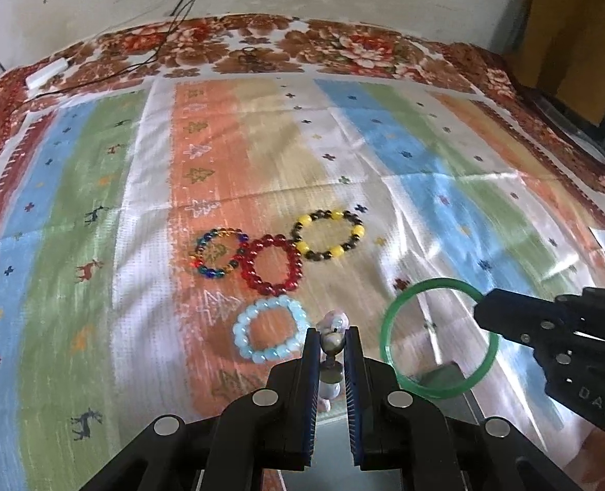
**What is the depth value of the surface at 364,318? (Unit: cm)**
Estimated at 29.6cm.

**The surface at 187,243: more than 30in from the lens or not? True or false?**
false

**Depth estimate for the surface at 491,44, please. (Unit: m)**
I'd say 1.004m.

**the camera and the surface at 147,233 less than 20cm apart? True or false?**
false

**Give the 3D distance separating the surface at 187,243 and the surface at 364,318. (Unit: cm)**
Straight line: 20.1cm.

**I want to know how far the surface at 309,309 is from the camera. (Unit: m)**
Depth: 0.296m.

